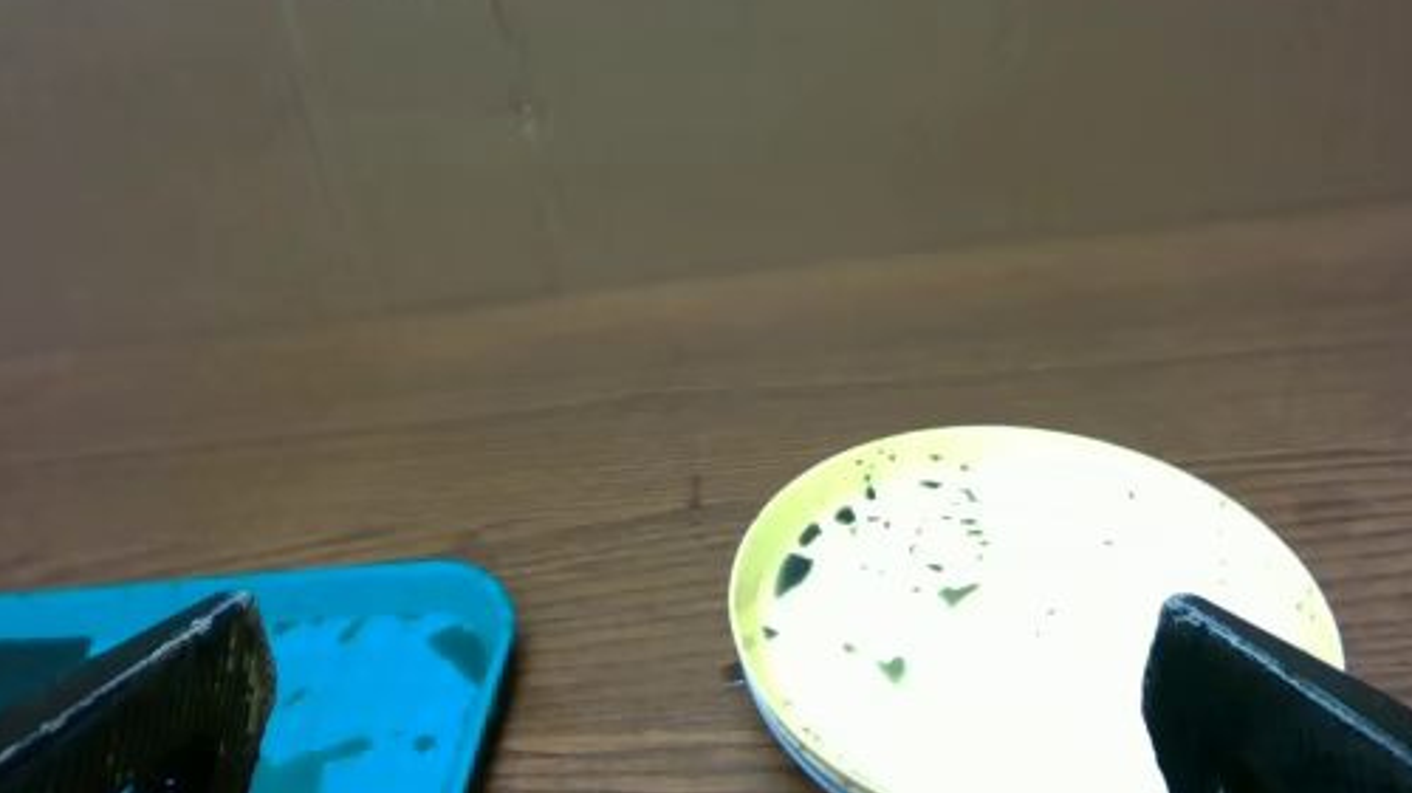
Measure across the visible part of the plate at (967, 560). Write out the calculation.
Actual size ≈ 18.3 cm
Edges: (732, 618), (1334, 624)
Apparent size = √((1334 - 732)² + (624 - 618)²) = 602 px
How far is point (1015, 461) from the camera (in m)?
0.37
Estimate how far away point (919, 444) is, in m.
0.38
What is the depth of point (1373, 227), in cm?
55.1
